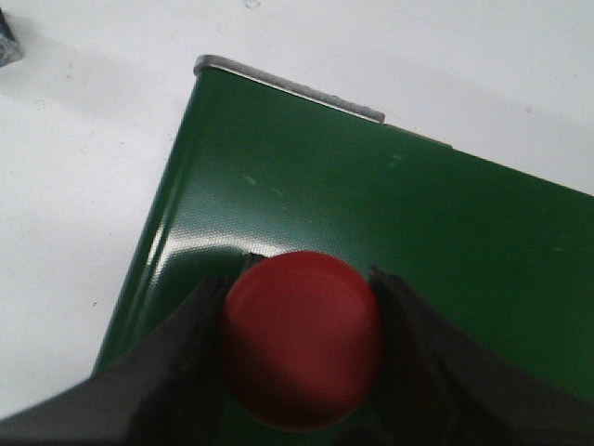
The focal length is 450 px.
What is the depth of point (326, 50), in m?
0.27
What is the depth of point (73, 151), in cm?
23.5
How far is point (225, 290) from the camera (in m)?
0.12
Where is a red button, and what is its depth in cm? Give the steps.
Pixel: (300, 346)
Edge pixels: (220, 341), (380, 341)
Size in the image = 380 - 220 = 160 px
True size: about 3.8 cm
Distance = focal length * true size / size in the image = 450 * 3.8 / 160 = 10.7 cm
